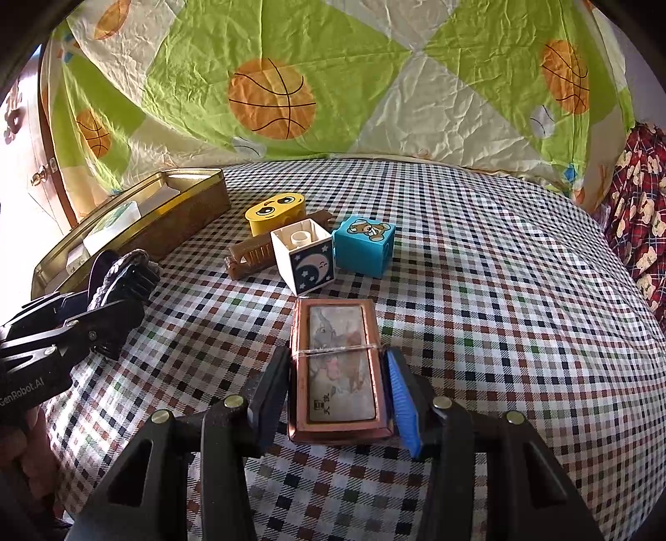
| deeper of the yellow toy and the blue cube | the yellow toy |
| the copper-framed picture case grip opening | 0.038 metres |
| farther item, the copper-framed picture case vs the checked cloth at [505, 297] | the checked cloth |
